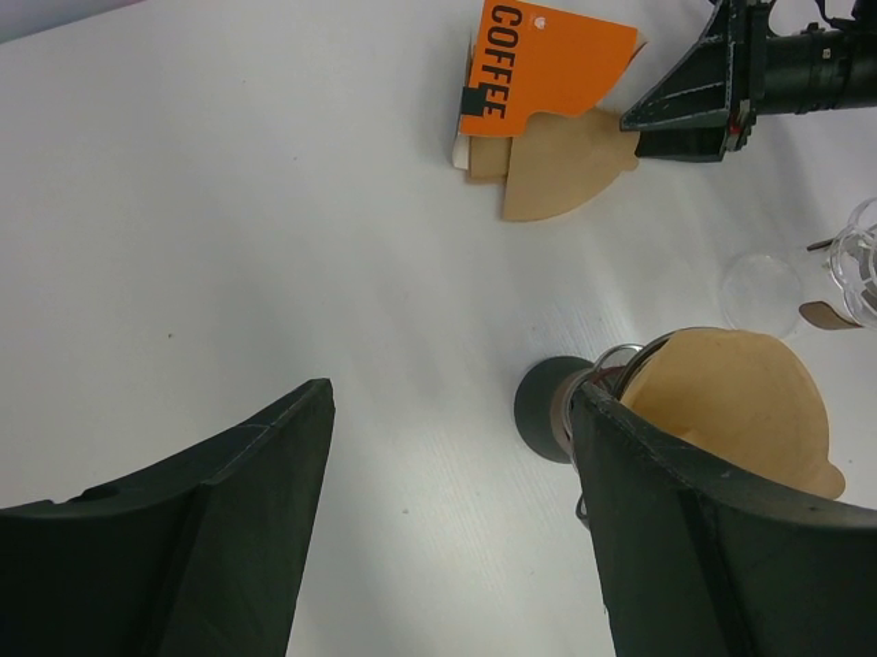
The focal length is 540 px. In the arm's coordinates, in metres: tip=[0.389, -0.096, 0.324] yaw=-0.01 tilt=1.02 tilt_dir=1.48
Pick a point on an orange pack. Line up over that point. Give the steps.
Orange pack: at (540, 60)
Where the gripper would land: (410, 403)
Offset right in the picture ≈ 0.099 m
Offset up in the picture ≈ 0.270 m
Picture right, in the arm's axes = (cos(yaw), sin(yaw)) = (cos(-0.01), sin(-0.01)) = (1.000, -0.010)
Picture up, in the arm's axes = (-sin(yaw), cos(yaw)) = (0.010, 1.000)
Move = offset right × picture right + offset up × picture up = 0.099 × (1.000, -0.010) + 0.270 × (0.010, 1.000) = (0.102, 0.269) m
Goal = tip + move = (0.389, -0.096) + (0.102, 0.269) = (0.491, 0.173) m
Length of the move = √(0.102² + 0.269²) = 0.288 m
Lined up before the move (within 0.02 m)? 0.288 ≥ 0.02, so no
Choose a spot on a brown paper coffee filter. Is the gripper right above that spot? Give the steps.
Brown paper coffee filter: at (732, 393)
Where the gripper would land: (410, 403)
Offset right in the picture ≈ 0.152 m
Offset up in the picture ≈ 0.003 m
Picture right, in the arm's axes = (cos(yaw), sin(yaw)) = (cos(-0.01), sin(-0.01)) = (1.000, -0.010)
Picture up, in the arm's axes = (-sin(yaw), cos(yaw)) = (0.010, 1.000)
Move = offset right × picture right + offset up × picture up = 0.152 × (1.000, -0.010) + 0.003 × (0.010, 1.000) = (0.152, 0.001) m
Goal = tip + move = (0.389, -0.096) + (0.152, 0.001) = (0.541, -0.095) m
Length of the move = √(0.152² + 0.001²) = 0.152 m
Lined up (within 0.02 m)? 0.152 ≥ 0.02, so no
